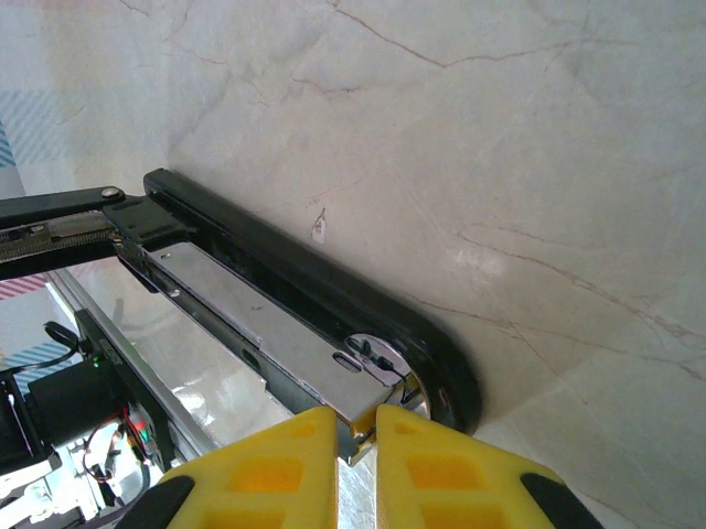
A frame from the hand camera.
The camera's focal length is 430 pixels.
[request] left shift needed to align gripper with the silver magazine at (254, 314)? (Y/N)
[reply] Y
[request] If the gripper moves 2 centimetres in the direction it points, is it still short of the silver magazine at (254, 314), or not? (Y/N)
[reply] Y
